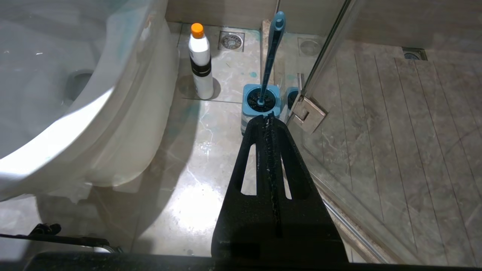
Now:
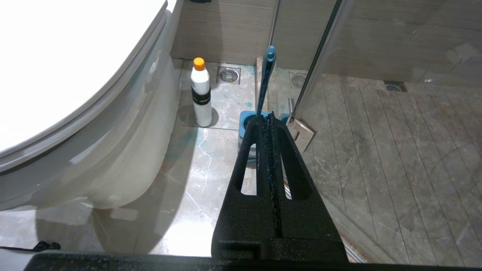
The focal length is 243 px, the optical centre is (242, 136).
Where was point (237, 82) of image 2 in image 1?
[241, 50]
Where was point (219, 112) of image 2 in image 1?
[221, 83]
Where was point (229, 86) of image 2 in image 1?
[232, 54]
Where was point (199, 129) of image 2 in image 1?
[200, 102]
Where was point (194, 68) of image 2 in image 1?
[192, 36]
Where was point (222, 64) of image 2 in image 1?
[224, 29]
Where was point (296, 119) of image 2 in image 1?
[305, 98]
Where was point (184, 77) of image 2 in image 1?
[183, 44]
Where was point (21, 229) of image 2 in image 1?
[22, 206]
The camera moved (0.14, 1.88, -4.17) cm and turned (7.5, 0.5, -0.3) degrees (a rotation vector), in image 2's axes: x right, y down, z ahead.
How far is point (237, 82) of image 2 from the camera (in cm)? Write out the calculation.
In image 1: (241, 50)
Lens distortion: small
Corrected for the turn = (241, 50) rotated by (-7.5, -0.5, 0.3) degrees = (239, 84)
Disparity in x = 239 − 237 = 2 px, too small to triangulate
Estimated depth ≈ 105.3 cm
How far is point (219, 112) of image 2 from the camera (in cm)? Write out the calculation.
In image 1: (221, 83)
Lens distortion: small
Corrected for the turn = (221, 83) rotated by (-7.5, -0.5, 0.3) degrees = (219, 115)
Disparity in y = 115 − 112 = 3 px, too small to triangulate
Estimated depth ≈ 94.9 cm
